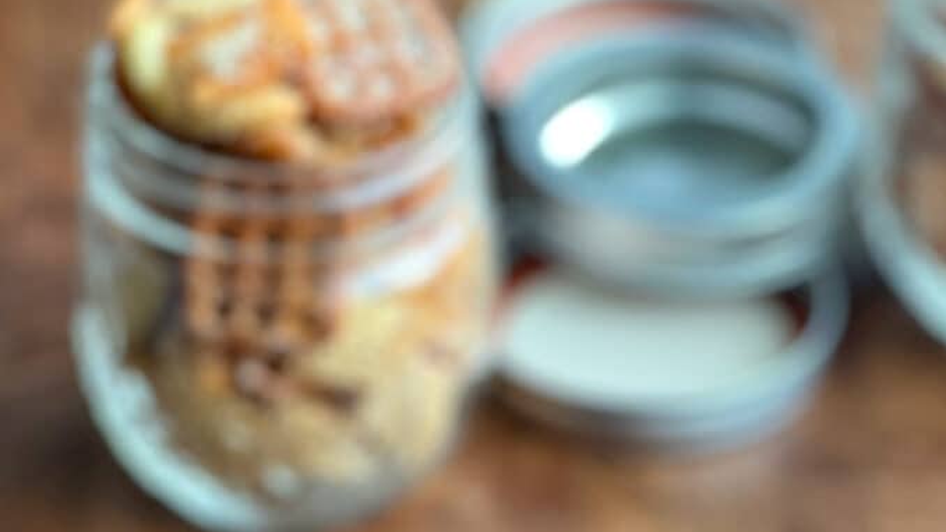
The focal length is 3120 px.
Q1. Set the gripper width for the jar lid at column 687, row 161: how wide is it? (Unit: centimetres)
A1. Roughly 7.5 cm.

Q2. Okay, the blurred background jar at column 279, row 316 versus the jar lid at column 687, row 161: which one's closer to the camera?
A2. That's the blurred background jar.

